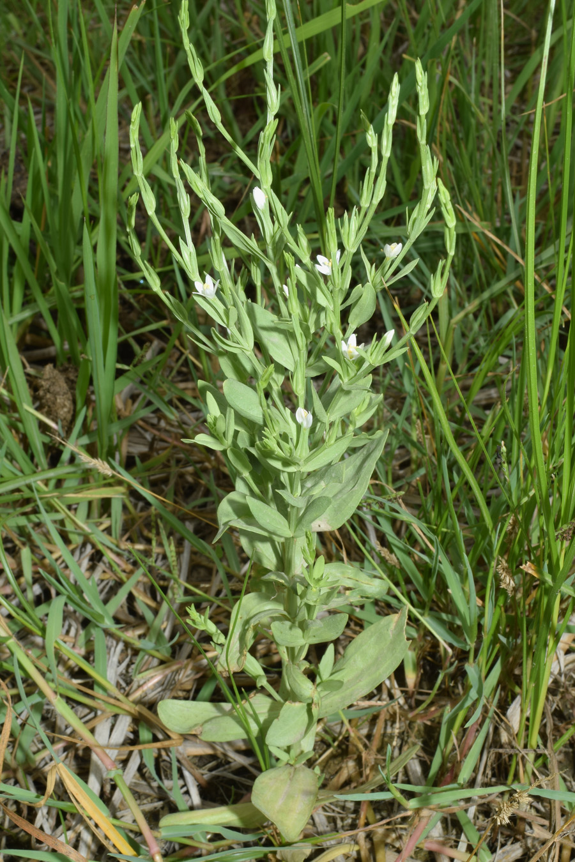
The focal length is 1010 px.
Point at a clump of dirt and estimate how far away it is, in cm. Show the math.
Position in the image: (58, 396)
Opposite edges: (52, 366), (64, 436)
Size in the image = sqrt((64 - 52)^2 + (436 - 366)^2) = 71 px
True size ≈ 3.0 cm
Depth = focal length * true size / size in the image = 1010 * 3.0 / 71 = 42.7 cm
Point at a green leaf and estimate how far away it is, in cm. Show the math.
Position in the image: (218, 717)
Opposite edges: (160, 719), (278, 713)
Size in the image = sqrt((278 - 160)^2 + (719 - 713)^2) = 118 px
True size ≈ 3.9 cm
Depth = focal length * true size / size in the image = 1010 * 3.9 / 118 = 33.4 cm
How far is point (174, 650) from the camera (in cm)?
39.1
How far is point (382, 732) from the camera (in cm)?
36.4
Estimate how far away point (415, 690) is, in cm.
37.1
